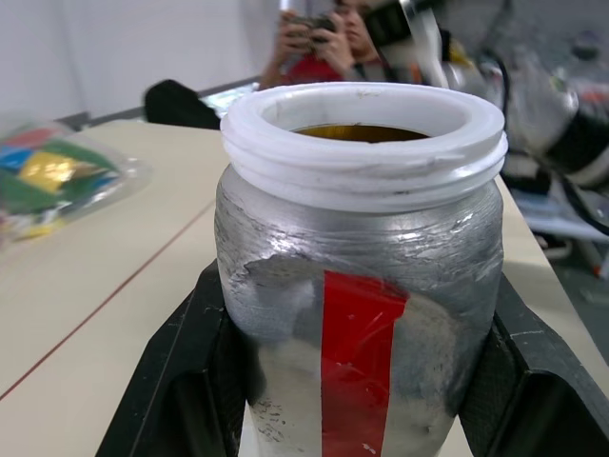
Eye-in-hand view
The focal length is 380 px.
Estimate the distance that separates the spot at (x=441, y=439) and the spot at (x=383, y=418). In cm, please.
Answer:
Looks like 1.8 cm.
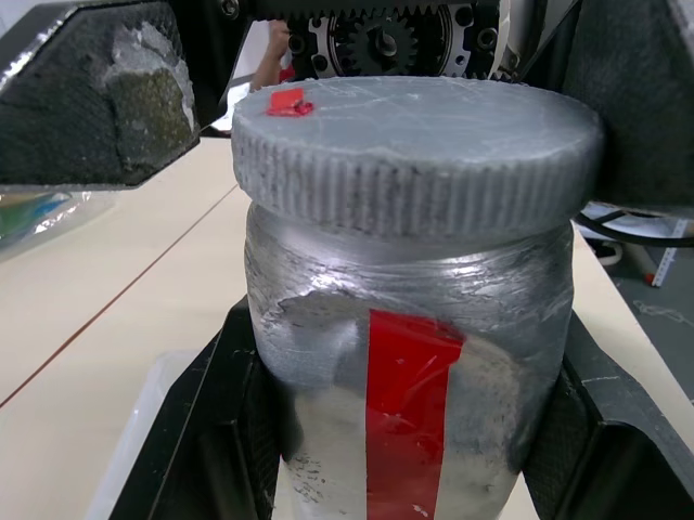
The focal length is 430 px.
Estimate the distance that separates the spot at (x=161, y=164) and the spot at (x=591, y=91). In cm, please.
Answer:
Looks like 6.6 cm.
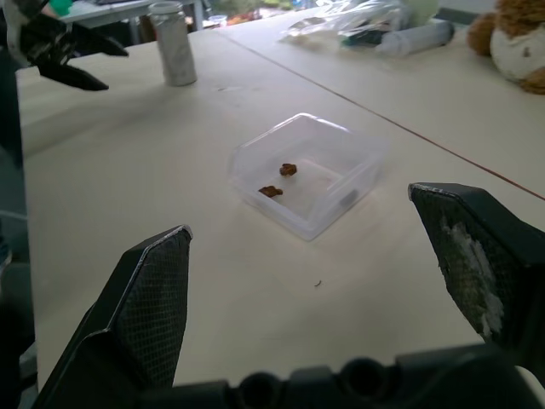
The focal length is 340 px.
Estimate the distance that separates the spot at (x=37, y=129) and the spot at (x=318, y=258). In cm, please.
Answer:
Looks like 37.4 cm.
